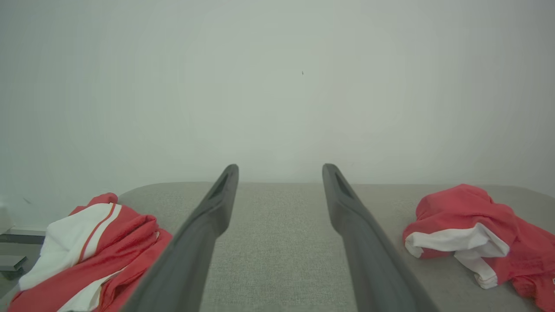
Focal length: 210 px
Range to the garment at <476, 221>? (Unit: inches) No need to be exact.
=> 9 in
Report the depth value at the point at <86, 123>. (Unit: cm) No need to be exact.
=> 56 cm
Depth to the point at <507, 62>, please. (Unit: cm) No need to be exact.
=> 57 cm
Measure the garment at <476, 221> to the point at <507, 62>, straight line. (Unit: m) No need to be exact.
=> 0.65 m
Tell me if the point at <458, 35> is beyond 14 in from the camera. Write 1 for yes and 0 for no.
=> 1
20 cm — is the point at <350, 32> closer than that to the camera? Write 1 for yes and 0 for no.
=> 0
